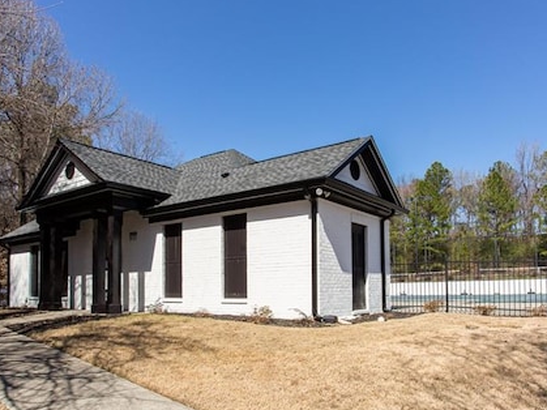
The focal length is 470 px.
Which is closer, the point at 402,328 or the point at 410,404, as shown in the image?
the point at 410,404

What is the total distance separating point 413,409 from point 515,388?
1.71 m

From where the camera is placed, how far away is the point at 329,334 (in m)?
9.18

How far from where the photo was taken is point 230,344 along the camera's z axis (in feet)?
27.9

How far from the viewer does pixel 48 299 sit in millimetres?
16583

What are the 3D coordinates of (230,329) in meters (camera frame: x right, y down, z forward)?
(-0.90, 2.65, 9.97)

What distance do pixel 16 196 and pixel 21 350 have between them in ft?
74.0

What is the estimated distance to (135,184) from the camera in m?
14.4

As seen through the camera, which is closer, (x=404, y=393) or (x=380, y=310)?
(x=404, y=393)

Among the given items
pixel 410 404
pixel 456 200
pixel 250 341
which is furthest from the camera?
pixel 456 200

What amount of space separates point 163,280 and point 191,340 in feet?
18.5

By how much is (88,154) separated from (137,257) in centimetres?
365

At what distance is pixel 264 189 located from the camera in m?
11.8

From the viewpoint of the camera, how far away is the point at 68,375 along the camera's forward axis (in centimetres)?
671

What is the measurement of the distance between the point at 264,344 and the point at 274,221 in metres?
4.10

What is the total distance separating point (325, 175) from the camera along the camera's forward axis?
1098 centimetres

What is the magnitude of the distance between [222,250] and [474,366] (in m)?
7.79

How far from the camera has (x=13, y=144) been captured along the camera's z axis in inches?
1015

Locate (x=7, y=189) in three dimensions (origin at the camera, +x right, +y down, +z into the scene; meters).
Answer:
(-15.94, -0.90, 28.90)

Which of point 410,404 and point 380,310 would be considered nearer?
point 410,404

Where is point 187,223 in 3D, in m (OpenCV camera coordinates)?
(-2.51, 0.55, 13.82)

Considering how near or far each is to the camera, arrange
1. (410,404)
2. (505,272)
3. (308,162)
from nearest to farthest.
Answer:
(410,404) → (308,162) → (505,272)

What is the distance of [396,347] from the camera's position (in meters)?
7.48
